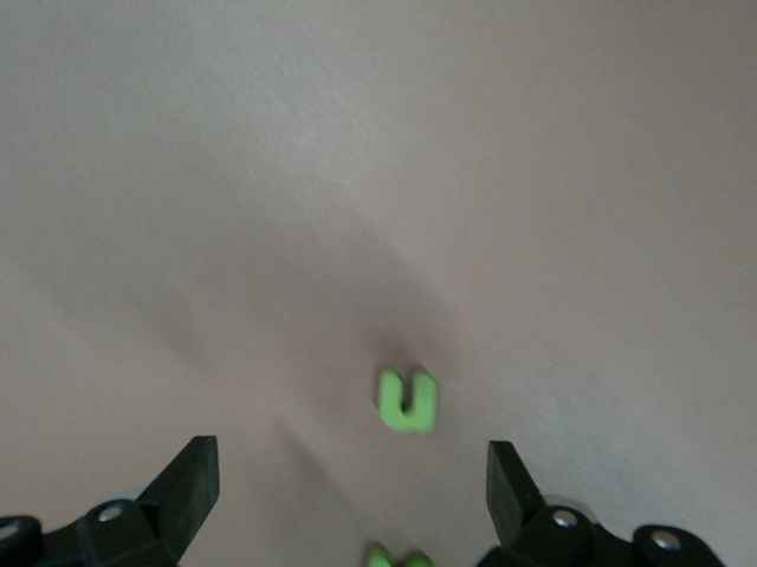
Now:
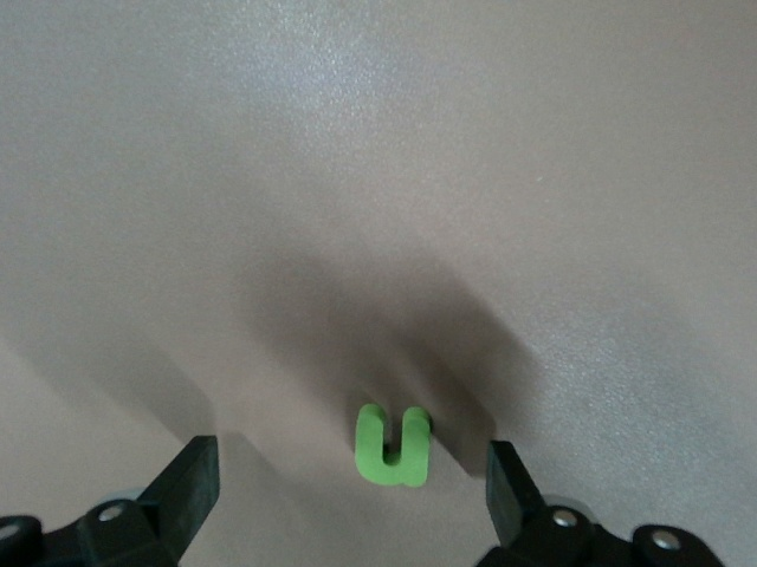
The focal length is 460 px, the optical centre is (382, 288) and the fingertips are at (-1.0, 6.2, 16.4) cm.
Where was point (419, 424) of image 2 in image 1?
[428, 385]
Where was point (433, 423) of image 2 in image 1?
[438, 387]
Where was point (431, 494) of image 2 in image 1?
[437, 443]
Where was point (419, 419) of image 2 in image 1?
[428, 381]
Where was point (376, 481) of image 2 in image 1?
[396, 430]
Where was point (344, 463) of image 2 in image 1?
[368, 415]
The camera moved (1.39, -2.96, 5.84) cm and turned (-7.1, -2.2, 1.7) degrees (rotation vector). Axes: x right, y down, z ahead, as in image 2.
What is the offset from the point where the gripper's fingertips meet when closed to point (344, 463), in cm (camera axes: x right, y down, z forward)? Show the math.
In image 1: (368, 415)
Lens distortion: small
With the camera's turn undone = (368, 415) rotated by (7.1, 2.2, -1.7) degrees = (389, 355)
Disparity in y = 355 - 463 = -108 px
Pixels from centre = 355 - 288 = 67 px
Depth = (focal length * move down - pixels from centre * move ahead) / disparity = (460 * (-2.96) - 67 * 5.84) / (-108) = (-1361.6 - 391.28) / (-108) = -1752.88 / (-108) = 16.2 cm
Right of the camera = (x - centre x) * depth / focal length = (344 - 382) * 16.2 / 460 = -1.3 cm
Down from the camera = (y - centre y) * depth / focal length = (463 - 288) * 16.2 / 460 = 6.2 cm
Offset = (right, down, depth) - fingertips = (-1.3, 6.2, 16.2) - (-1.0, 6.2, 16.4) = (-0.3, 0.0, -0.2) cm
Would closing now pinch that exact spot? yes
